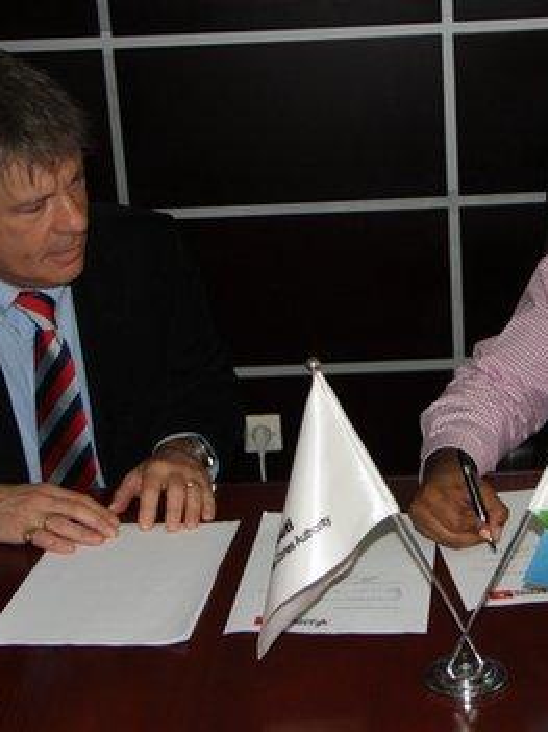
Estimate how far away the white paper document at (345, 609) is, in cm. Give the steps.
Opposite edges: (236, 590), (431, 590)
Real span: about 22.5 cm
Apparent span = 431 - 236 = 195 px
Focal length: about 1300 px
Distance from the camera = focal length * real span / apparent span = 1300 * 22.5 / 195 = 150.0 cm
